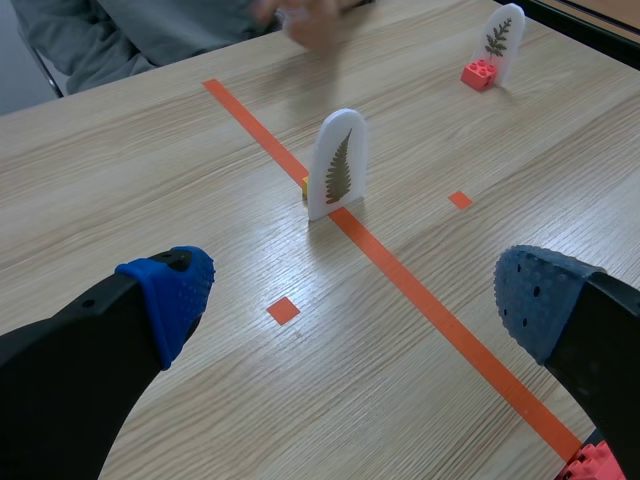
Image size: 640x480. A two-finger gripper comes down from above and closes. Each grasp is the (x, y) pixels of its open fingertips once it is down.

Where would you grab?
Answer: [[299, 158], [371, 127]]

